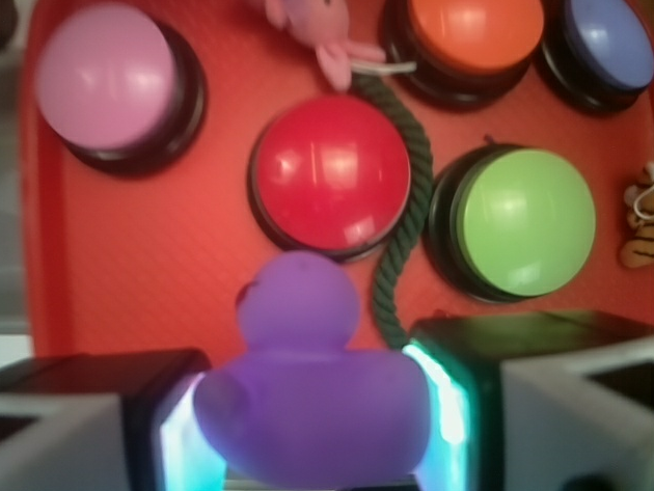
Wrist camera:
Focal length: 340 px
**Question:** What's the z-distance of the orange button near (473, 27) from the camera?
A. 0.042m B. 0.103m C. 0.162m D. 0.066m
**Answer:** C

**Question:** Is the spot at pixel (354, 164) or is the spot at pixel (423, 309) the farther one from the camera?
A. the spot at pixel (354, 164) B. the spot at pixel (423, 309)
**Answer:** B

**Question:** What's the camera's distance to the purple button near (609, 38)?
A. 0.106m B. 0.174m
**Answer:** B

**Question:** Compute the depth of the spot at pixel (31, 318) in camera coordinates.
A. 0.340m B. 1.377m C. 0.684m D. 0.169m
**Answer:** D

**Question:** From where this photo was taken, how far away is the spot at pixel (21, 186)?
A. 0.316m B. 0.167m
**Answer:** B

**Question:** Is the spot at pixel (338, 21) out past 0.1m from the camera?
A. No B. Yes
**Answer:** B

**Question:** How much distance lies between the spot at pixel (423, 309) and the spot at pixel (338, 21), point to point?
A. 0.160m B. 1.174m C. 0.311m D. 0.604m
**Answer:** A

